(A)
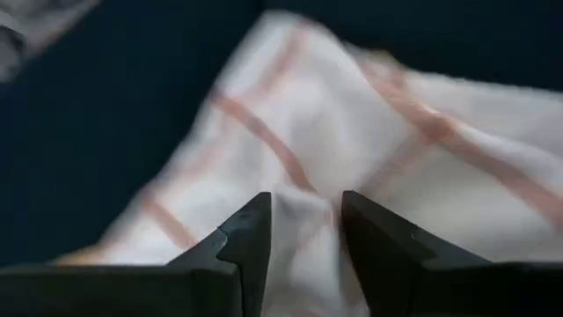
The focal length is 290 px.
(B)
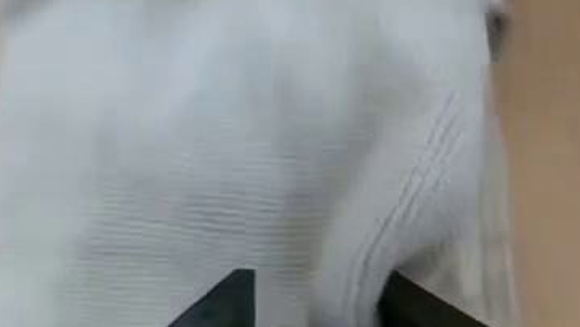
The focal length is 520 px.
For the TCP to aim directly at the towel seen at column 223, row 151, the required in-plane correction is one inch to the left and one inch up.
